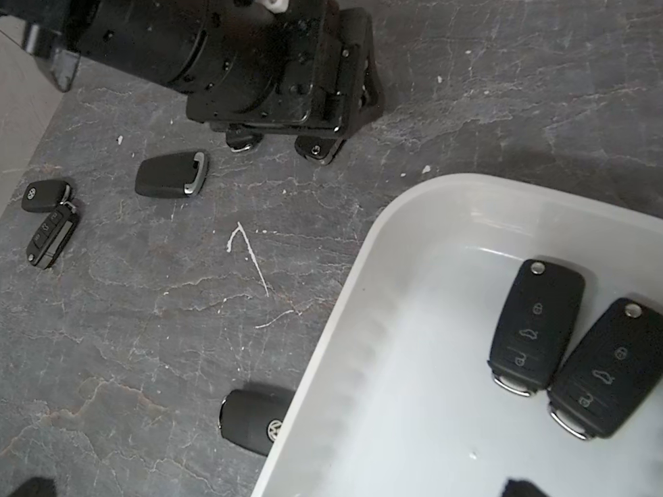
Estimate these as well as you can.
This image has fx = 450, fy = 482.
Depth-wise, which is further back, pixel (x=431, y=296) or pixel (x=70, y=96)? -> pixel (x=70, y=96)
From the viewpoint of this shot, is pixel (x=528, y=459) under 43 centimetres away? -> yes
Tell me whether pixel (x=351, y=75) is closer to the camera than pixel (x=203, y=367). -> yes
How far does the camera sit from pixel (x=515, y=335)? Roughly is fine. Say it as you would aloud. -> twenty-six centimetres
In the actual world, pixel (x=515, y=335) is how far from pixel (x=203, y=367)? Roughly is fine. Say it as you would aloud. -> twenty-two centimetres
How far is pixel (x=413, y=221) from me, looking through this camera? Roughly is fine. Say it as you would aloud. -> twenty-seven centimetres
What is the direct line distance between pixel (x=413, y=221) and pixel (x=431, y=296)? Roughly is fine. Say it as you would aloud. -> five centimetres
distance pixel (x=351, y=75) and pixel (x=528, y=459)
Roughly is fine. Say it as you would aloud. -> twenty-one centimetres
